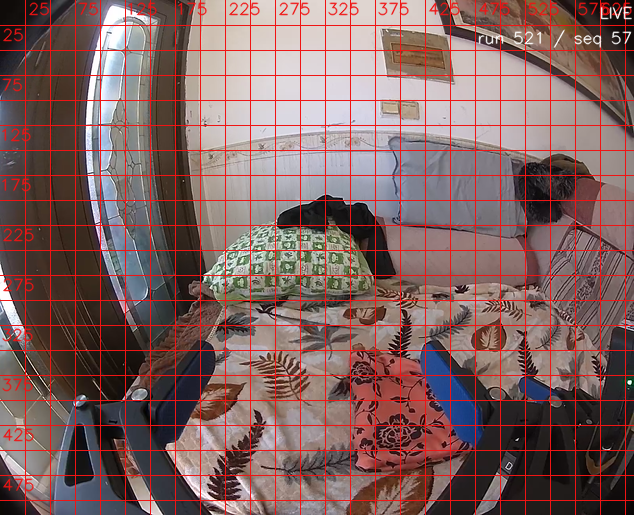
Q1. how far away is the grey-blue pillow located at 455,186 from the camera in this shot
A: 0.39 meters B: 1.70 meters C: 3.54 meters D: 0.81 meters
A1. D

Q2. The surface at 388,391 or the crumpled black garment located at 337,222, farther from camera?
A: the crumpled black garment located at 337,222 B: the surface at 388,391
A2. A

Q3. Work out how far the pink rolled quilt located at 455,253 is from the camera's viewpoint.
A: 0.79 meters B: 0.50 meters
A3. A

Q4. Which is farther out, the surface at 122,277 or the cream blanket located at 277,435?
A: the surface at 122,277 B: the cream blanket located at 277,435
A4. A

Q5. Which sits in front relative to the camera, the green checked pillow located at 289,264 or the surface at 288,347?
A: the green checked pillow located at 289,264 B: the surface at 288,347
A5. B

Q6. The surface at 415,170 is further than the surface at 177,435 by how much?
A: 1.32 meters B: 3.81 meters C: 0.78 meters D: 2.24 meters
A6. C

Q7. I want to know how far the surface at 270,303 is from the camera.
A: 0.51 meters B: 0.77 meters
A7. B

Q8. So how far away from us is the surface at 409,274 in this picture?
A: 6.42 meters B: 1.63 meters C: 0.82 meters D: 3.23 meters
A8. C

